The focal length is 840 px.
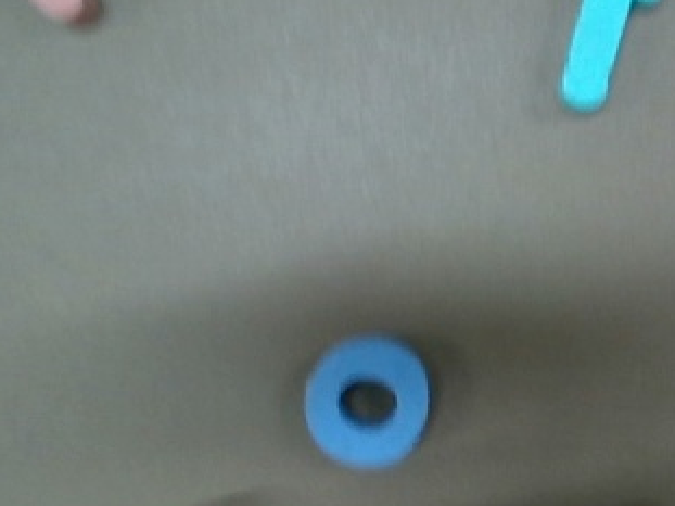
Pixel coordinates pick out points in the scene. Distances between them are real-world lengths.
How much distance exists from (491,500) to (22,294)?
104 millimetres

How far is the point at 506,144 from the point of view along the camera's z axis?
0.556 feet

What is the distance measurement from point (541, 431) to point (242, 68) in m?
0.096

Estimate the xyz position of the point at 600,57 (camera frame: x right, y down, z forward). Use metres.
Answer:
(0.052, -0.039, 0.160)

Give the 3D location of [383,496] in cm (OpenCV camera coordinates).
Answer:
(1.0, 5.0, 17.6)

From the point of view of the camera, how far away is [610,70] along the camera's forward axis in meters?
0.164

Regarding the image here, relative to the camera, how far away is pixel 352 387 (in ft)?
0.568

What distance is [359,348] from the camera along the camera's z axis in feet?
0.556

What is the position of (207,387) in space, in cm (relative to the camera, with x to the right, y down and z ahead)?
(-2.6, 2.7, 17.9)

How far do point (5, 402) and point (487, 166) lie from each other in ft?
0.355

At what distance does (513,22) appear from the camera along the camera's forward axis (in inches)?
6.61

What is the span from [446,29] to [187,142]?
57 mm

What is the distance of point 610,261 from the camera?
0.168m

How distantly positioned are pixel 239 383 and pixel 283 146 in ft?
0.160

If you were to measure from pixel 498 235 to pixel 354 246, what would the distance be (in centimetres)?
2.9

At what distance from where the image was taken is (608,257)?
168 mm

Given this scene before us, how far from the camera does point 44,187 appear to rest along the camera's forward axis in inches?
7.09

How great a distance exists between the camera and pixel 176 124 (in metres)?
0.177
